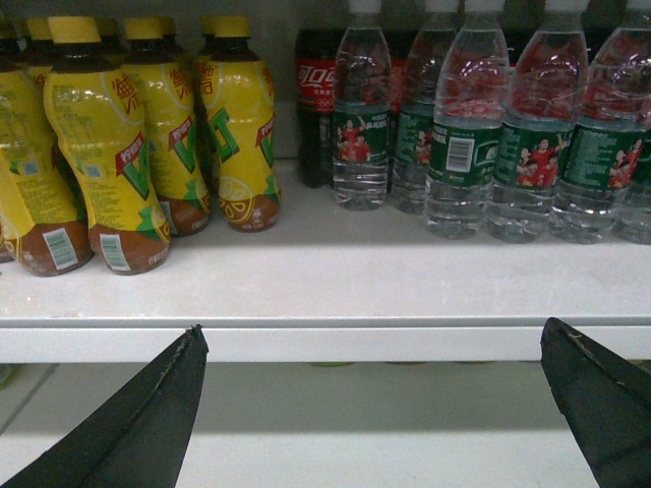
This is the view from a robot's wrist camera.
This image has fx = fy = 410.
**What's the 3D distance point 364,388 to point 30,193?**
The distance is about 45 cm.

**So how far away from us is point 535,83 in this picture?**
About 35 cm from the camera.

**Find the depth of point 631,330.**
32 cm, roughly.

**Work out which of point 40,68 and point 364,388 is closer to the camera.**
That's point 40,68.

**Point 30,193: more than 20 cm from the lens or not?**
Yes.

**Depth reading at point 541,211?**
Roughly 40 cm from the viewpoint.

